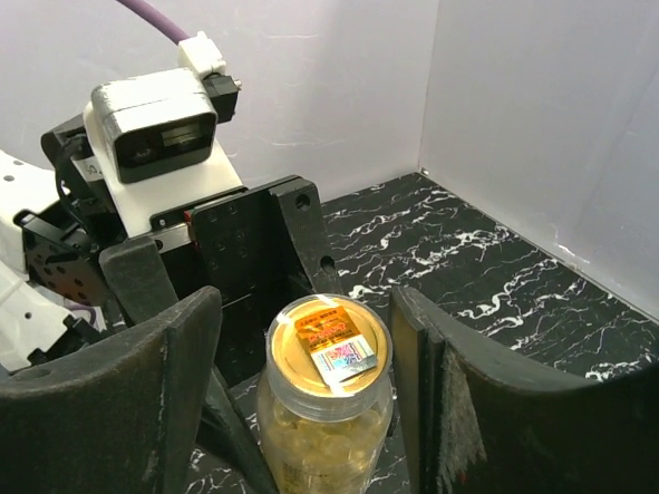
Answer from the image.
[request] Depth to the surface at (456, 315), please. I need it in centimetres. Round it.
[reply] Estimated at 67 centimetres.
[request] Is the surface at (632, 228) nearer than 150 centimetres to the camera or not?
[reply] yes
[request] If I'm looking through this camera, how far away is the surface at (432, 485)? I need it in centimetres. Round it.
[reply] 10 centimetres.
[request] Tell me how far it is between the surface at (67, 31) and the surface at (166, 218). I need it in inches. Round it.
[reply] That's roughly 20 inches.
